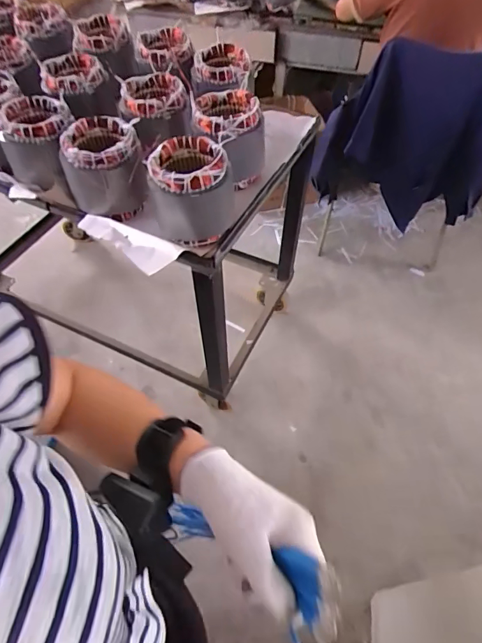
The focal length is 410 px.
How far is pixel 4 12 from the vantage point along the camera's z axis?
1108 mm

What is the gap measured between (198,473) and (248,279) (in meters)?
1.419

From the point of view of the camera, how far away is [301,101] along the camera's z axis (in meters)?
2.148

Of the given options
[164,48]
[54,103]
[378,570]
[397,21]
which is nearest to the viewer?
[54,103]

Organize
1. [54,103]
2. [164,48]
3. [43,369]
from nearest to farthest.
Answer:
[43,369], [54,103], [164,48]

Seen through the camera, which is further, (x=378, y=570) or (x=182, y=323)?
(x=182, y=323)

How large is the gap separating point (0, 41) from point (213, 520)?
4.103 ft

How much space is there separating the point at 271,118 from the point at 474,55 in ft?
2.270

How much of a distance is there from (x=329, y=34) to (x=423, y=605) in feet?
7.263

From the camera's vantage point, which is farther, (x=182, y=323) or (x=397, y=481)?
(x=182, y=323)

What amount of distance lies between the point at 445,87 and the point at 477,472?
4.223ft

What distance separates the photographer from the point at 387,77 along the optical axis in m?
1.337

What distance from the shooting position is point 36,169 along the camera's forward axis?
89.8cm

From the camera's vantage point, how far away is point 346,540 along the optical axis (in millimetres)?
1266

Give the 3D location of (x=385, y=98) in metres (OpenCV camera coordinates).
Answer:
(0.499, -0.770, 1.407)

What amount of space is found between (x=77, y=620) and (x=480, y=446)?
158.6 cm

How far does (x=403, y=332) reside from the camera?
178.3 centimetres

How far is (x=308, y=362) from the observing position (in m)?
1.627

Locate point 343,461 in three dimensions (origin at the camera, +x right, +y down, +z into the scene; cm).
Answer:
(35.5, 48.6, 141.3)

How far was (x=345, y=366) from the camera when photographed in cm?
159.0

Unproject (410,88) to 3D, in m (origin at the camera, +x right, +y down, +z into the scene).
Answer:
(0.566, -0.777, 1.361)

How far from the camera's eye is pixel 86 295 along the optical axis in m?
2.065
